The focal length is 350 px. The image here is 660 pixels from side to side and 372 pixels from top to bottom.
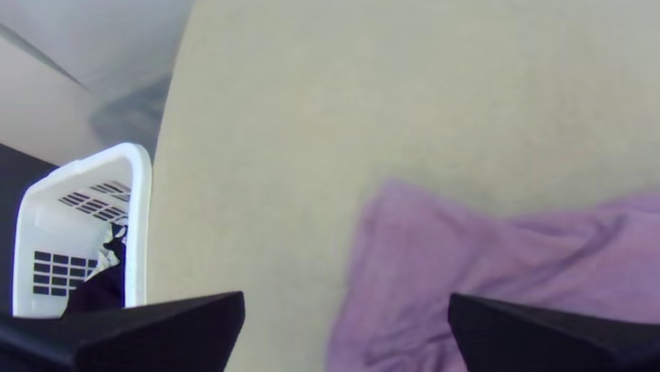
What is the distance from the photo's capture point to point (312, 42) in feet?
1.001

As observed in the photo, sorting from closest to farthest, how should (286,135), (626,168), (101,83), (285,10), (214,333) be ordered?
1. (214,333)
2. (626,168)
3. (286,135)
4. (285,10)
5. (101,83)

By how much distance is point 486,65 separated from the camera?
245 millimetres

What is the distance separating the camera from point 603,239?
18.1cm

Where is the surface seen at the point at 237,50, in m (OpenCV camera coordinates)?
(-0.096, -0.141, 0.335)

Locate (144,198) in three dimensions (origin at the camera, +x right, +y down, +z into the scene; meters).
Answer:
(-0.183, 0.009, 0.310)

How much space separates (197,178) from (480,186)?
0.235 meters

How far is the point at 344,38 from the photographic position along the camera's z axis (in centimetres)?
29.5

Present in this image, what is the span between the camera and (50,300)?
0.463 m

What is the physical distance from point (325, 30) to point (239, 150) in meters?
0.135

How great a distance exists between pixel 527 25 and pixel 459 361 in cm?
27.2

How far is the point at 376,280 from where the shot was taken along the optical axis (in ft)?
0.742

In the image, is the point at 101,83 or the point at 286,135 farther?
the point at 101,83

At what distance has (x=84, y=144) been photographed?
2.781 feet

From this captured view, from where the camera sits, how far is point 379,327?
0.708 ft

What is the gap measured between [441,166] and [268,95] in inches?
6.39

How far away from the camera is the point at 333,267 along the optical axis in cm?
23.8

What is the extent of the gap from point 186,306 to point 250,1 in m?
0.375

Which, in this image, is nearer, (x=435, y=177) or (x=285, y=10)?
(x=435, y=177)

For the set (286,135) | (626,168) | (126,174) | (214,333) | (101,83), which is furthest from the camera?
(101,83)

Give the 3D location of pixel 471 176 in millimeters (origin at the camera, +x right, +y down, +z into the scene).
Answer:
(96, -7, 225)

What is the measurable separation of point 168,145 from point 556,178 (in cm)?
34.4

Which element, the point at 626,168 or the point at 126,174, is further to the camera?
the point at 126,174
